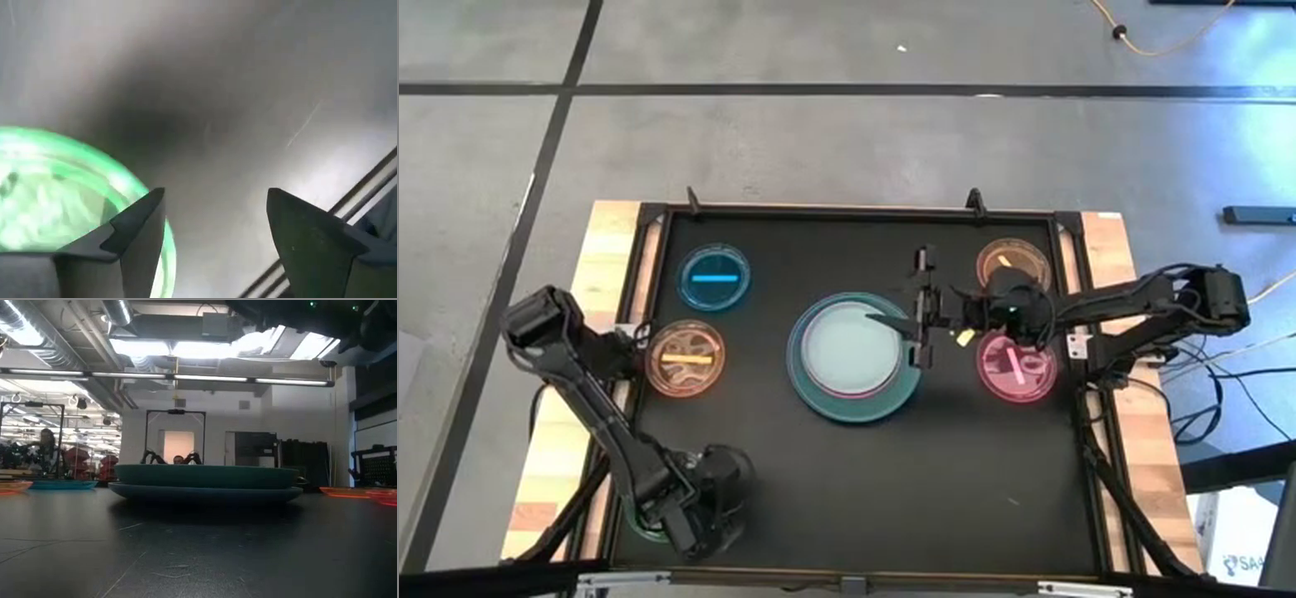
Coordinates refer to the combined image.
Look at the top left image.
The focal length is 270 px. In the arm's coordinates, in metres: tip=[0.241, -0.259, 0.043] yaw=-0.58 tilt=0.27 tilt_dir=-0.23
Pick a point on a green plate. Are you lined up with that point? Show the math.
Green plate: at (6, 191)
Going straight down, the gripper lands at: (184, 160)
Offset right in the image: about -0.098 m
Offset up in the image: about -0.011 m
Image right, in the arm's axes = (cos(yaw), sin(yaw)) = (cos(-0.58), sin(-0.58)) = (0.836, -0.548)
Image up, in the arm's axes = (-sin(yaw), cos(yaw)) = (0.548, 0.836)
Move = offset right * image right + offset up * image up = -0.098 * (0.836, -0.548) + (-0.011) * (0.548, 0.836) = (-0.088, 0.045) m
Target = tip + move = (0.241, -0.259) + (-0.088, 0.045) = (0.153, -0.214) m
Length of the move = sqrt((-0.088)^2 + 0.045^2) = 0.099 m
Lined up (within 0.02 m)? 0.099 >= 0.02, so no
